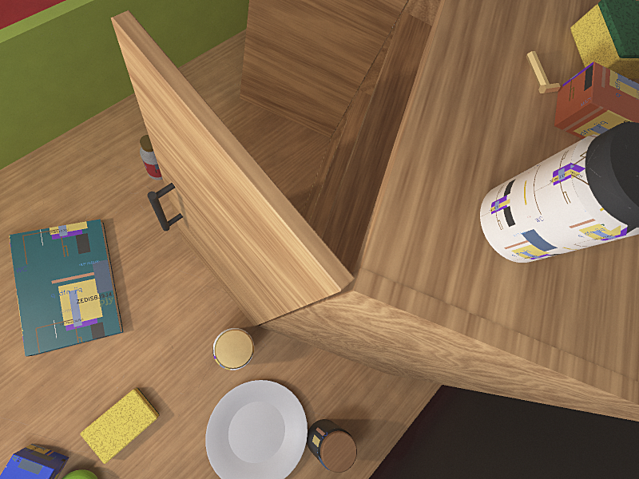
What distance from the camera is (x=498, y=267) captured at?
0.299m

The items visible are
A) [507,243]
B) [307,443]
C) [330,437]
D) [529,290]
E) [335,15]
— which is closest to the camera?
[507,243]

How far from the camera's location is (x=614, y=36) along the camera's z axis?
1.143ft

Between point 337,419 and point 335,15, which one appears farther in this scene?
point 337,419

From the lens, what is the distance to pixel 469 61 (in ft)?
1.129

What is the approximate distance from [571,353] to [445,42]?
27.4 cm

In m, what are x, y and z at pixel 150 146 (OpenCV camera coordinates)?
(-0.325, -0.179, 0.754)

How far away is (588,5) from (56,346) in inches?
37.12

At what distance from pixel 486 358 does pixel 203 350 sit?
632 millimetres

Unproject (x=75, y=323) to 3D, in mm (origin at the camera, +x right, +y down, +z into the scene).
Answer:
(-464, 160, 746)

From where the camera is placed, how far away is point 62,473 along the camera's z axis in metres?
0.707

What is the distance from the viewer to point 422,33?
2.013 feet

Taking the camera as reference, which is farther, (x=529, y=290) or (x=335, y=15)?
(x=335, y=15)

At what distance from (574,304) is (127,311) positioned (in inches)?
30.45

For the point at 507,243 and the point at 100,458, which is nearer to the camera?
the point at 507,243

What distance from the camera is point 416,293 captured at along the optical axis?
276 millimetres

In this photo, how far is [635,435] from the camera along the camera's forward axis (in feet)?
1.700

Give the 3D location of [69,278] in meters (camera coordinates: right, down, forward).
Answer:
(-0.485, 0.075, 0.762)

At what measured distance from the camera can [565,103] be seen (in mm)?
345

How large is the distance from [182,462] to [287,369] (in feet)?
0.864

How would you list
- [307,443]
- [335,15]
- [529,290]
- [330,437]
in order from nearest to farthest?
[529,290] < [335,15] < [330,437] < [307,443]

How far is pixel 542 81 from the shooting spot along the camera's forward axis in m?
0.352

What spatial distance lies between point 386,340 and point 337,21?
21.74 inches
